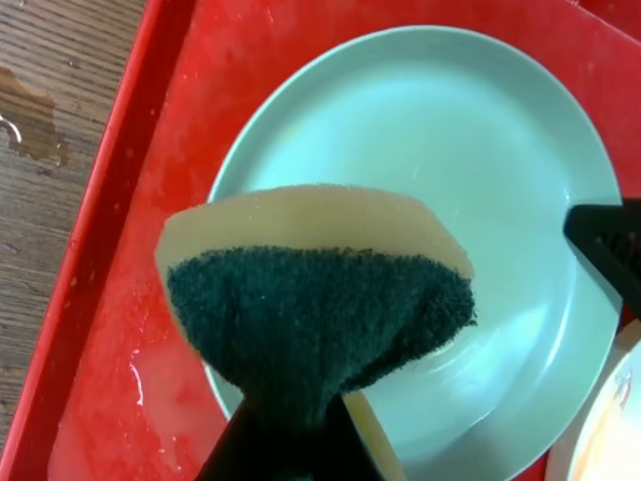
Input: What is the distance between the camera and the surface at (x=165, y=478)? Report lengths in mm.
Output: 174 mm.
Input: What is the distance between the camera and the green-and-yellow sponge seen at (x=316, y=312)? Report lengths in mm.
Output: 69 mm.
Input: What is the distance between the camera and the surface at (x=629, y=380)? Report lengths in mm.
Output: 247 mm.
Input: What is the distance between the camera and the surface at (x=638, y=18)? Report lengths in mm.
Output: 222 mm.
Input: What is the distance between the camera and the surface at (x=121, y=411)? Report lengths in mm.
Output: 166 mm.
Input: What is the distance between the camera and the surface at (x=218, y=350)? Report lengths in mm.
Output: 69 mm.
